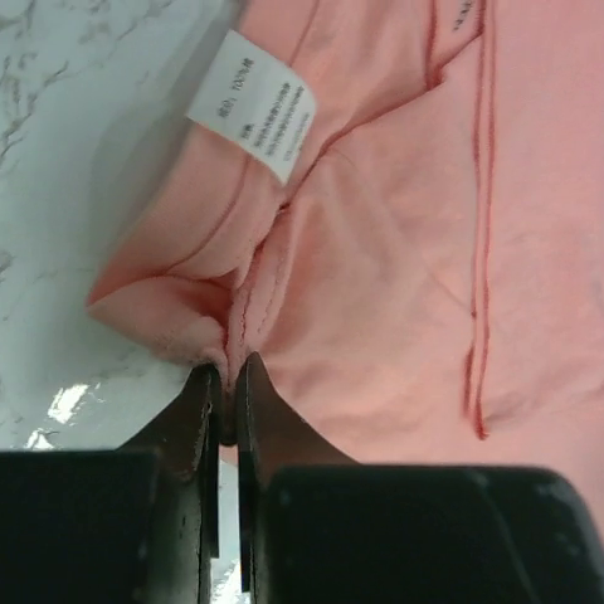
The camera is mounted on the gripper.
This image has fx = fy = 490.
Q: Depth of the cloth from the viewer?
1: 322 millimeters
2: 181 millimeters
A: 2
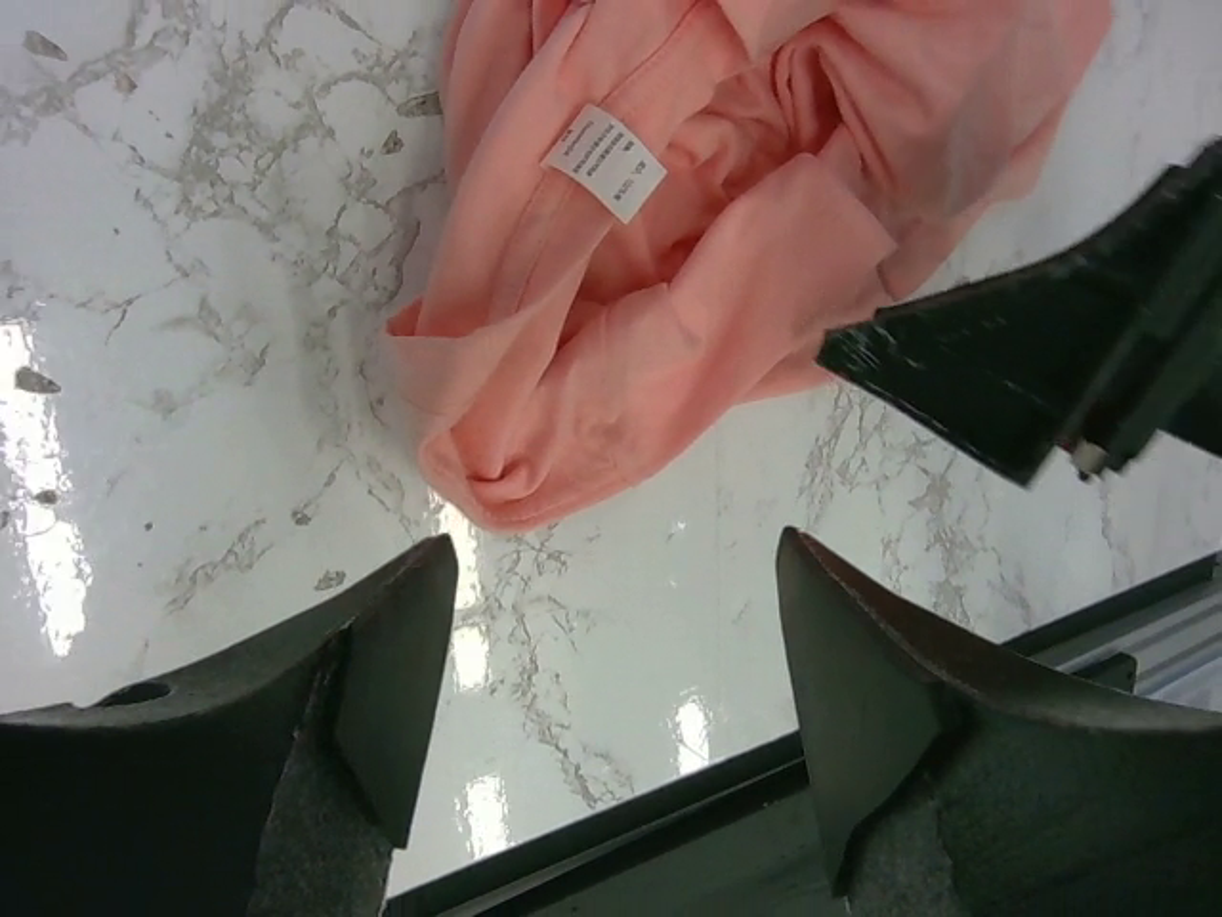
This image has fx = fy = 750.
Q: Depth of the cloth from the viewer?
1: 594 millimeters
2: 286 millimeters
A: 2
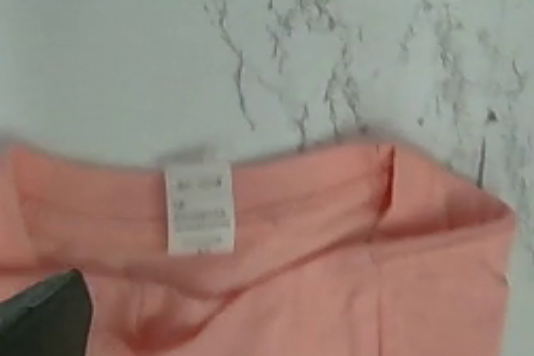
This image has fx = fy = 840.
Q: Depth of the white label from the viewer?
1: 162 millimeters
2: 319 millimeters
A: 2
